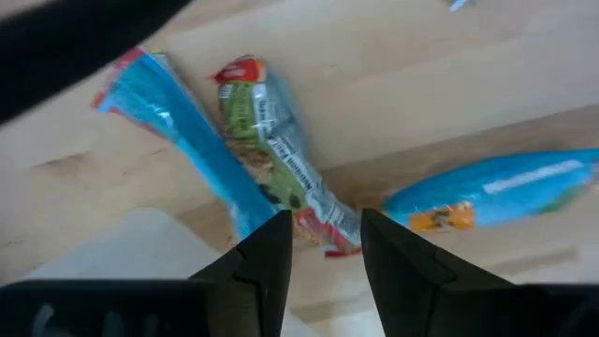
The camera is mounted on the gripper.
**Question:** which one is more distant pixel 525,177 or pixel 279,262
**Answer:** Pixel 525,177.

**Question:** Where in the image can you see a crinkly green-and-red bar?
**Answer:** 276,160

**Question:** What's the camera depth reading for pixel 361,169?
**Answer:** About 173 mm.

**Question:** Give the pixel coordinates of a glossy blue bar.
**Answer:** 182,140

